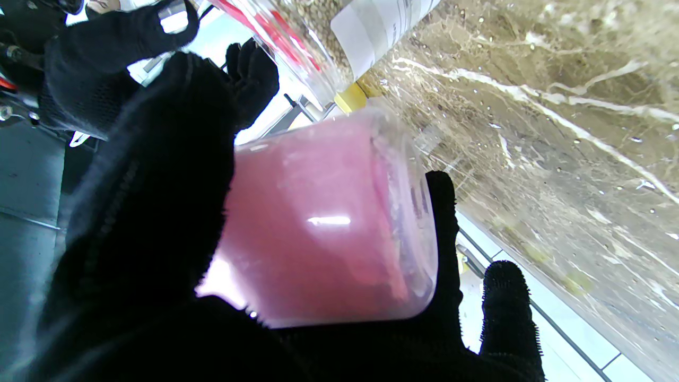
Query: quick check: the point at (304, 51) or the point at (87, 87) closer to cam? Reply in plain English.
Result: That would be the point at (304, 51).
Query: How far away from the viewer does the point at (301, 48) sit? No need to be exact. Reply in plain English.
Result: 118 millimetres, roughly.
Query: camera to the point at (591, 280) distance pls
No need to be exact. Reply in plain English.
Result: The depth is 276 millimetres.
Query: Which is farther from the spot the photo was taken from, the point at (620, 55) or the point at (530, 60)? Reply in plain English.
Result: The point at (530, 60), I'd say.
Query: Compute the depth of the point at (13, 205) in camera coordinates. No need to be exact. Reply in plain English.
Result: Maybe 2419 millimetres.
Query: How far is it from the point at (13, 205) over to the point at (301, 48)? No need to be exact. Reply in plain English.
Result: They're about 3627 millimetres apart.
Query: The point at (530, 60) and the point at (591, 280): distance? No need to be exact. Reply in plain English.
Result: It's about 249 millimetres.
